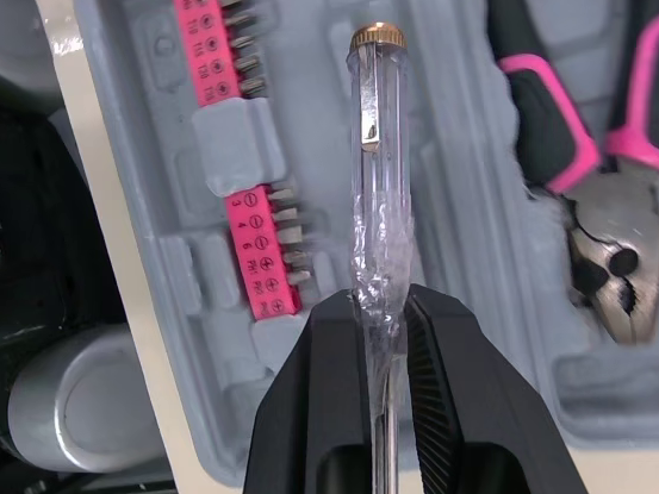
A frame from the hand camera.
**The surface at [253, 276] vs the surface at [462, 393], which is nearer the lens?**
the surface at [462, 393]

**please estimate depth for the surface at [623, 48]
A rough figure will do.**
about 142mm

**Is the separation between the surface at [620, 237] and the camera under 60mm? Reply YES or NO.**
NO

